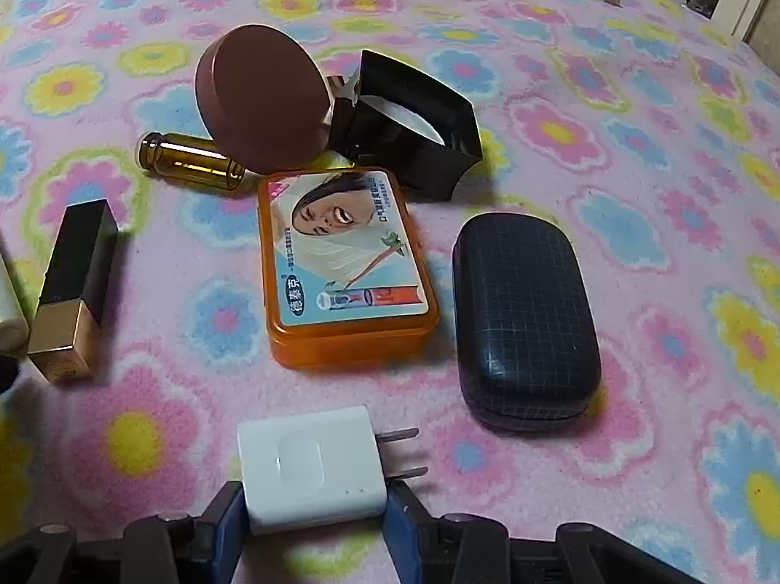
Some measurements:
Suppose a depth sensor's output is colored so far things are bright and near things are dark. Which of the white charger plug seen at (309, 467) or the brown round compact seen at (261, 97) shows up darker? the white charger plug
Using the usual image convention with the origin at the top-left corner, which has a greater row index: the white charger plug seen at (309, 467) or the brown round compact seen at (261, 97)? the white charger plug
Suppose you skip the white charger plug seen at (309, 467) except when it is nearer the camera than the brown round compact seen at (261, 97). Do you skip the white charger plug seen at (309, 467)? no
